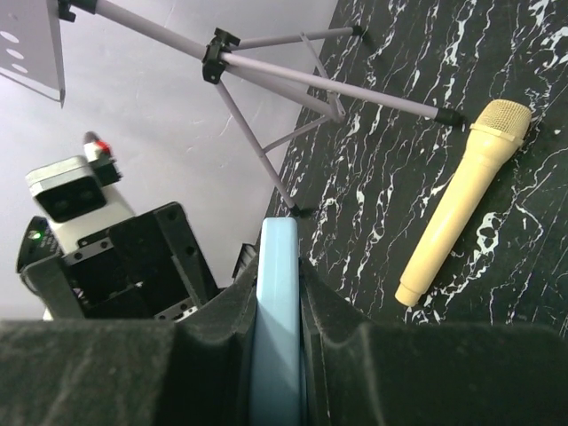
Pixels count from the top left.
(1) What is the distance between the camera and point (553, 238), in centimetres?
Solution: Approximately 30.0 cm.
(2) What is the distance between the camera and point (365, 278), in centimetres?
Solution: Approximately 49.1 cm.
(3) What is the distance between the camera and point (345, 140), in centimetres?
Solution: Approximately 61.8 cm.
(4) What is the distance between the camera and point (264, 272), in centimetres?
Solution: Approximately 10.2 cm.
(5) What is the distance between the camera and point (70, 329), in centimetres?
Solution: Approximately 3.5 cm.
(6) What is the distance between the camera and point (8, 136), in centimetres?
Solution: Approximately 64.6 cm.
